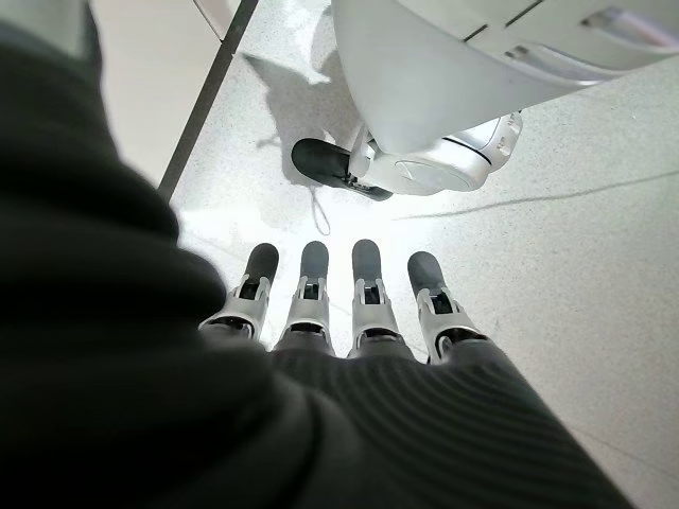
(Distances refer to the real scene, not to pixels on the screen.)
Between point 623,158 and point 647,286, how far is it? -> 20.9 centimetres
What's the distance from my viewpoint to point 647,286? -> 49.1 centimetres
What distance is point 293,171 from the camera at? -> 50.1 centimetres
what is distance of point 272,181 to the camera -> 50.4 centimetres
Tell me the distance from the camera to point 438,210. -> 50.0 centimetres
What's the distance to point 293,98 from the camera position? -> 48.8 centimetres
